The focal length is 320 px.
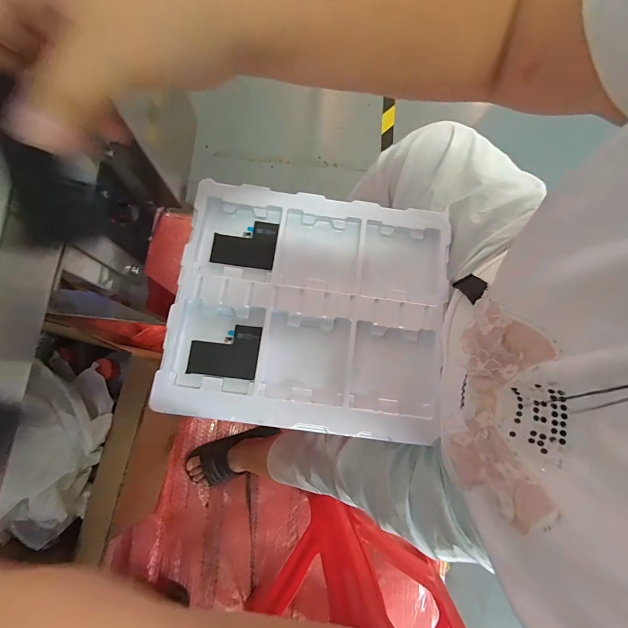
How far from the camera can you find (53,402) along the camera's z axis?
1.827ft

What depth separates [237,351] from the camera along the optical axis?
36.9 cm

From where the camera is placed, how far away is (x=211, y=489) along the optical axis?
0.848m

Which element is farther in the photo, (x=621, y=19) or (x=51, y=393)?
(x=51, y=393)

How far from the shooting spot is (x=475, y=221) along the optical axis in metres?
0.415

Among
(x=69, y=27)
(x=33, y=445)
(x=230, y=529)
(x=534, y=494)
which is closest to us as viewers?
(x=69, y=27)

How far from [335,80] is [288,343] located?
25.3 centimetres

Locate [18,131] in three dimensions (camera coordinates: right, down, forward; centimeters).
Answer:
(-13.2, -8.2, 14.4)

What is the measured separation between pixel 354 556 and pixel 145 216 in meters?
0.696

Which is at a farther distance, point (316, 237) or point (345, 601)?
point (345, 601)

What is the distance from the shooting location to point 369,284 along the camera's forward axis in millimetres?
388

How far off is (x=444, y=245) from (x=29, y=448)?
700mm

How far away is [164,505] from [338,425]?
67.2 cm

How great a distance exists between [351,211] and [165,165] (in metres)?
0.233

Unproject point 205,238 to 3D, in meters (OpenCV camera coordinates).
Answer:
(-0.132, -0.092, 0.390)

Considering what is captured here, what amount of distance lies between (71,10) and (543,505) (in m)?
0.308

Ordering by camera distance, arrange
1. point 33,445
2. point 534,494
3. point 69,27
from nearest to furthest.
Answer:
point 69,27 → point 534,494 → point 33,445

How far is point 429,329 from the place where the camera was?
1.239 ft

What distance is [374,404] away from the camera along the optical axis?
365 mm

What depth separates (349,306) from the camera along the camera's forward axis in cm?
37.7

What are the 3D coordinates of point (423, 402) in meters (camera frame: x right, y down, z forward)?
(0.125, 0.101, 0.366)

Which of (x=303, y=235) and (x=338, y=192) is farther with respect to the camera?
(x=338, y=192)

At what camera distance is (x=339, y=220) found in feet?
1.321
